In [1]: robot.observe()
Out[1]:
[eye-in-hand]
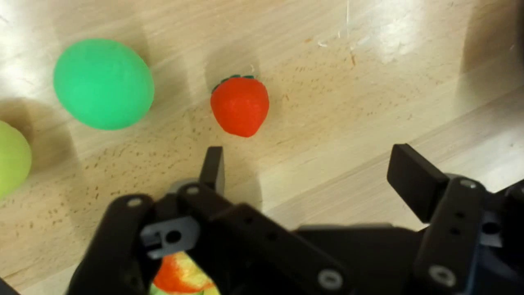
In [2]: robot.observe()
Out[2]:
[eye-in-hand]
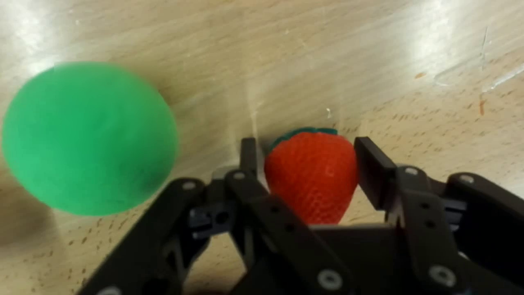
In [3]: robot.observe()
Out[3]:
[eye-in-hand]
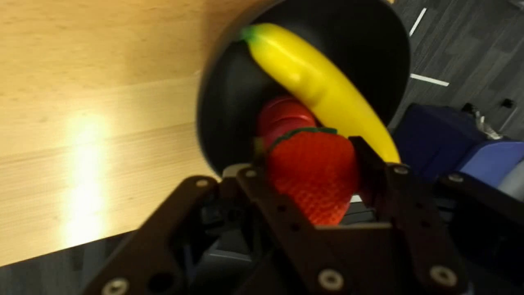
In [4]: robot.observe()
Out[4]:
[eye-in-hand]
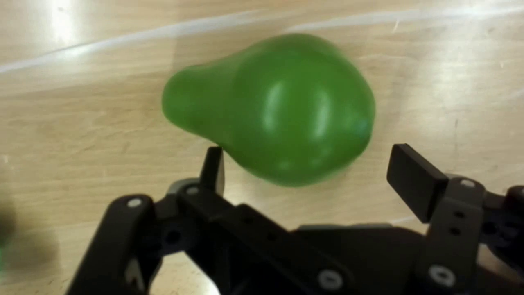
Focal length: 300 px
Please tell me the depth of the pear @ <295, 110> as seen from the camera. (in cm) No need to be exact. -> 12 centimetres
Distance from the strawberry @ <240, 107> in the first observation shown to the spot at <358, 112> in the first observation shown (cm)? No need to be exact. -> 13 centimetres
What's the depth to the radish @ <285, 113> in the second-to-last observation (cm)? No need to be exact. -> 23 centimetres
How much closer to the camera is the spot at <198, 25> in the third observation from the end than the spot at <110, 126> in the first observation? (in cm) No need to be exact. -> 5 centimetres
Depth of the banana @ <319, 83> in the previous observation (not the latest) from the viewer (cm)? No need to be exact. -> 22 centimetres
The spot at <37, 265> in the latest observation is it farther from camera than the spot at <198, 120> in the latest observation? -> Yes
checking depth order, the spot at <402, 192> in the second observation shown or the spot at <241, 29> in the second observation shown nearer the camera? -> The spot at <402, 192> in the second observation shown
